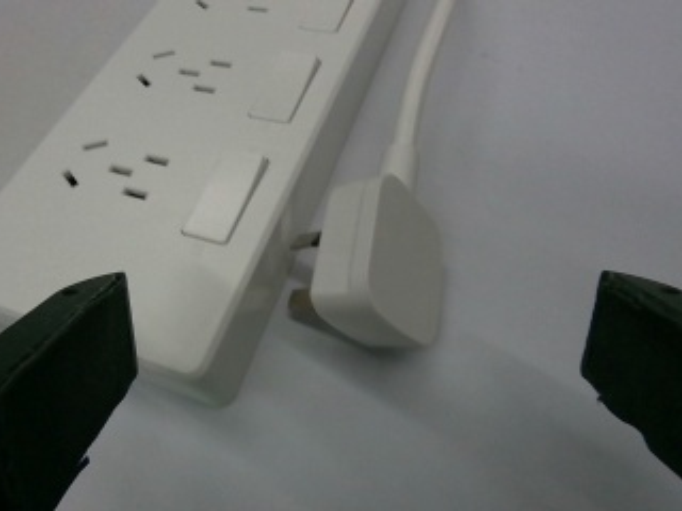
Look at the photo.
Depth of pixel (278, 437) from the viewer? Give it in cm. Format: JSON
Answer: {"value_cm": 11.7}
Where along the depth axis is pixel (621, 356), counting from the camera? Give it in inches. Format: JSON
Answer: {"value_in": 3.1}
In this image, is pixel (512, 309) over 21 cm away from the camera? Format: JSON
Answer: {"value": false}
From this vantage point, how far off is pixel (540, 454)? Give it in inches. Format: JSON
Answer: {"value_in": 4.4}
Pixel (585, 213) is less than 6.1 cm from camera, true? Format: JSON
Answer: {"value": false}
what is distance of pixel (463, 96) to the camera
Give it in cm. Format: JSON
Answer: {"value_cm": 17.3}
